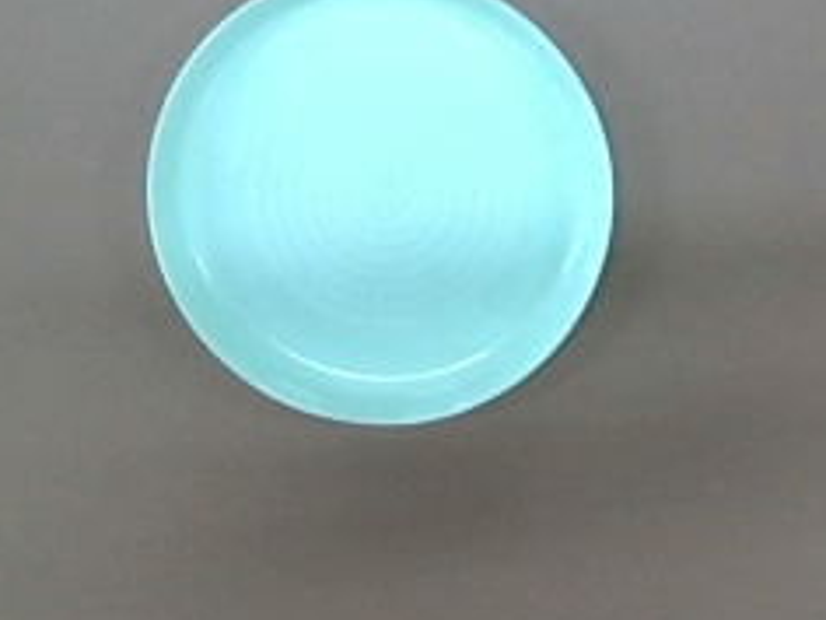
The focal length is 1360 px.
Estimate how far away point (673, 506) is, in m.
0.58
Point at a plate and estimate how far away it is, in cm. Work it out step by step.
Location: (376, 162)
Edges: (148, 194), (610, 194)
Size in pixels = 610 - 148 = 462 px
Actual size: about 18.6 cm
Depth = focal length * actual size / size in pixels = 1360 * 18.6 / 462 = 54.8 cm
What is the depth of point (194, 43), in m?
0.55
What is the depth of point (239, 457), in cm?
57.6
